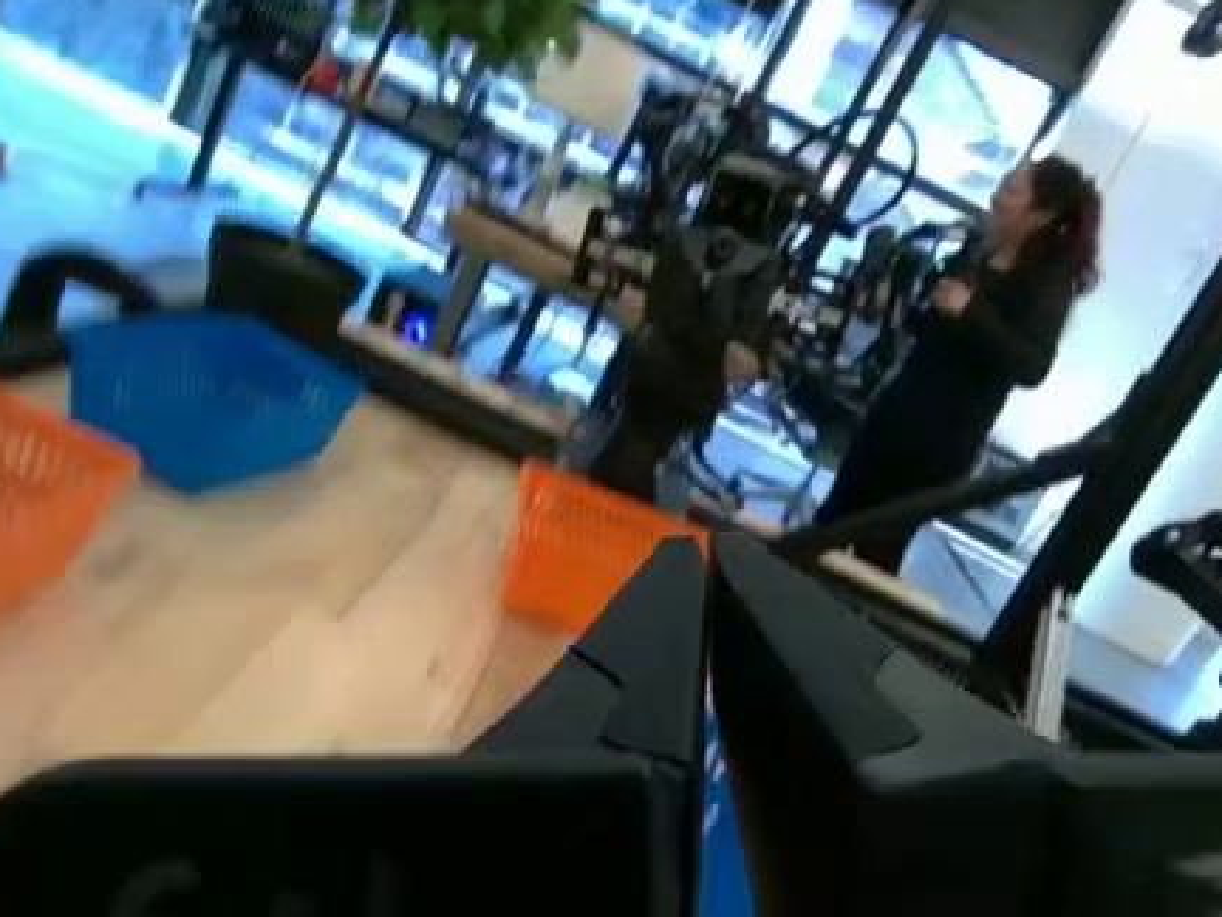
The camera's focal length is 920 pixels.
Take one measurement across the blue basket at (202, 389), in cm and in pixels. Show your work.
Actual size ≈ 16.0 cm
Opposite edges: (72, 403), (355, 403)
Size in the image = 355 − 72 = 283 px
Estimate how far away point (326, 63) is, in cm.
443.8
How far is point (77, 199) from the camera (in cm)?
377.4
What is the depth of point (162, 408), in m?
0.492
